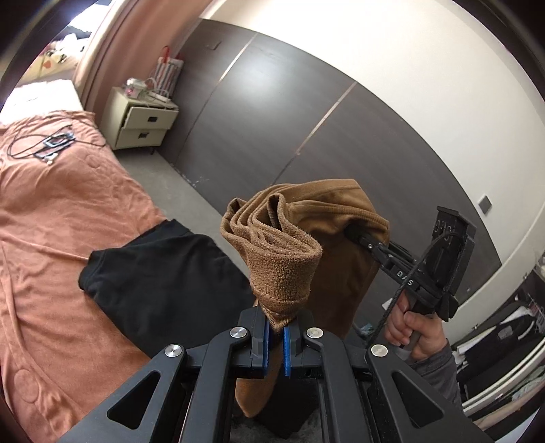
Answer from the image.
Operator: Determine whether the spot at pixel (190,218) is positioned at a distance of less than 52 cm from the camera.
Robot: Nope.
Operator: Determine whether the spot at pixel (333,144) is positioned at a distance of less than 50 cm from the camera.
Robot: Nope.
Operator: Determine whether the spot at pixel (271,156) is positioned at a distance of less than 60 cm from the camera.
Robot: Nope.
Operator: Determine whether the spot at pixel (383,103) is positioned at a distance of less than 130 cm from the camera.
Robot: Yep.
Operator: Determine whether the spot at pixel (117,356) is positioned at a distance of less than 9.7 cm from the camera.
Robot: Nope.
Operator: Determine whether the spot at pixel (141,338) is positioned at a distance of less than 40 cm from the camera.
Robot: Yep.
